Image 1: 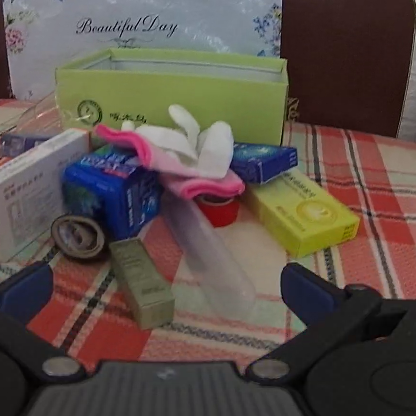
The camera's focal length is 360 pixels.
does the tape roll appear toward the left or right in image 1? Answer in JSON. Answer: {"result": "left"}
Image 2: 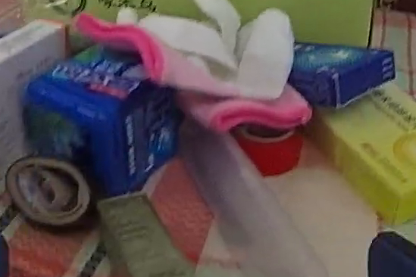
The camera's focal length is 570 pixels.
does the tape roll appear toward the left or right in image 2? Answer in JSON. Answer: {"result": "left"}
